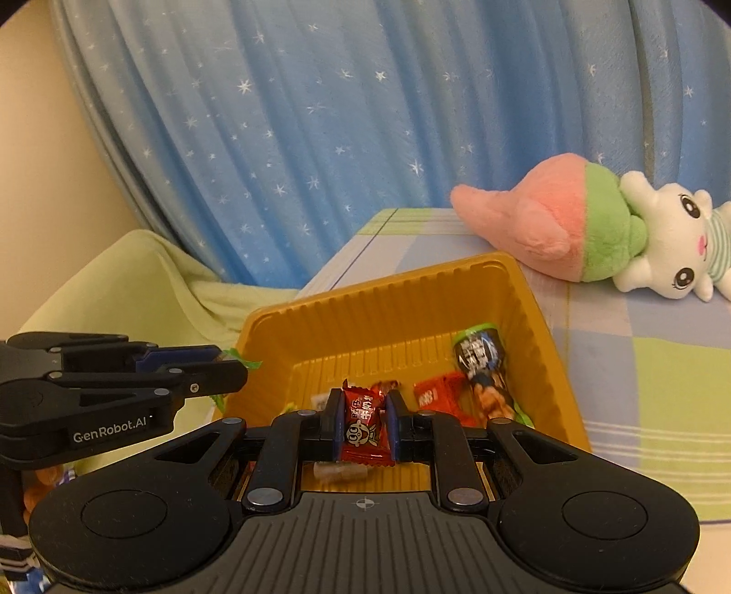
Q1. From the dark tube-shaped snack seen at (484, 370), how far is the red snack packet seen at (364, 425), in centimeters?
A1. 16.4 cm

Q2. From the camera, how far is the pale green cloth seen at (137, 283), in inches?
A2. 37.9 in

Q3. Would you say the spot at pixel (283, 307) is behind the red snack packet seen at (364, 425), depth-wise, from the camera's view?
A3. yes

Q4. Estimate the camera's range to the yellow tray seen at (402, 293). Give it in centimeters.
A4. 31.9 cm

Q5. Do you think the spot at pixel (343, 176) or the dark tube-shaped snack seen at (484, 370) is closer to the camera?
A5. the dark tube-shaped snack seen at (484, 370)

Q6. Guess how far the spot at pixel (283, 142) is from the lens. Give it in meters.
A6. 0.667 m

